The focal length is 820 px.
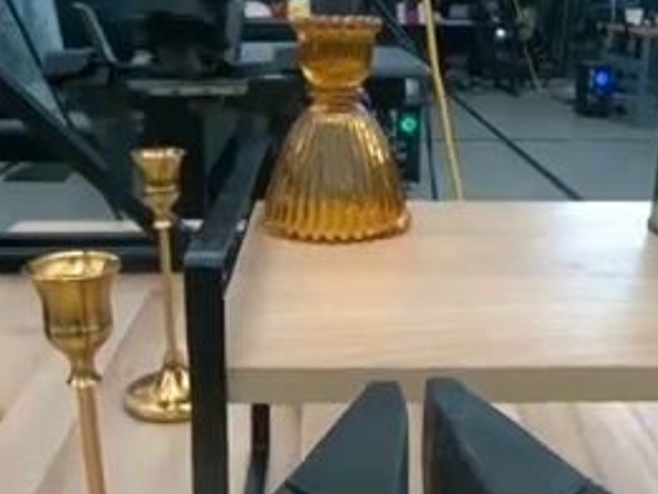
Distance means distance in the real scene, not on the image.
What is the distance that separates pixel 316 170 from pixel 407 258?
0.188 feet

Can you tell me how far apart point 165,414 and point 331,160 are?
0.746ft

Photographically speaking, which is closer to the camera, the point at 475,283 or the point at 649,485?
the point at 475,283

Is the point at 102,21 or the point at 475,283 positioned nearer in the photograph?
the point at 475,283

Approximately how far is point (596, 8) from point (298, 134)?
3977 millimetres

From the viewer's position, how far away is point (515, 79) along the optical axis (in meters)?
4.146

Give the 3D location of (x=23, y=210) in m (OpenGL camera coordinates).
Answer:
(-0.341, 0.040, -0.921)

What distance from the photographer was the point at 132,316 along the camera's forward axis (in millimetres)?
659

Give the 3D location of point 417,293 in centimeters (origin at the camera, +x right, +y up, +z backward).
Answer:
(3.2, -1.7, -29.6)

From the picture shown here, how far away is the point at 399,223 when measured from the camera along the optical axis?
1.206 feet

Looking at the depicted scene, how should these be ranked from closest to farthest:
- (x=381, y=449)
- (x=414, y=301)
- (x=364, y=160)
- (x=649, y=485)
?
(x=381, y=449) → (x=414, y=301) → (x=364, y=160) → (x=649, y=485)

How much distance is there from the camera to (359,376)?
237 mm

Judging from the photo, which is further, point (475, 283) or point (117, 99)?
point (117, 99)

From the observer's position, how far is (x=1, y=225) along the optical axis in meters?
0.912

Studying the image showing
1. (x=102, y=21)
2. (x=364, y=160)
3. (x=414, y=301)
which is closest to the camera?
(x=414, y=301)

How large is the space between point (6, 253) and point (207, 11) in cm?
40.9

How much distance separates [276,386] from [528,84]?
4.117 meters

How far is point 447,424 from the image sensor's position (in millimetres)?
91

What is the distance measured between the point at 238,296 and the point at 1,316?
446mm

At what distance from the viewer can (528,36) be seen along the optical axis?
13.386 feet

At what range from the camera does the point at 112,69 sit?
0.508 m

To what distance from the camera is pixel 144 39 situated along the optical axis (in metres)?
0.508

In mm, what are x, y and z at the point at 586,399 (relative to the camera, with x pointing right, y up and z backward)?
(76, -45, -238)
